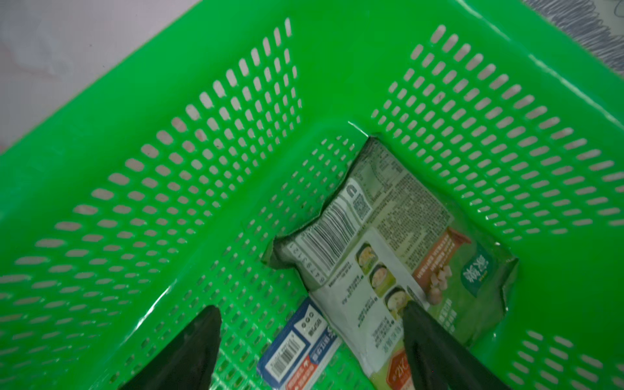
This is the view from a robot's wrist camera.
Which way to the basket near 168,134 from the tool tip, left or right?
left
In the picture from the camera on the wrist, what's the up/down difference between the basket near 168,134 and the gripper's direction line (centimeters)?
6.4 up
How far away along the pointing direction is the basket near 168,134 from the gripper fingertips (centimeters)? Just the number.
3.8
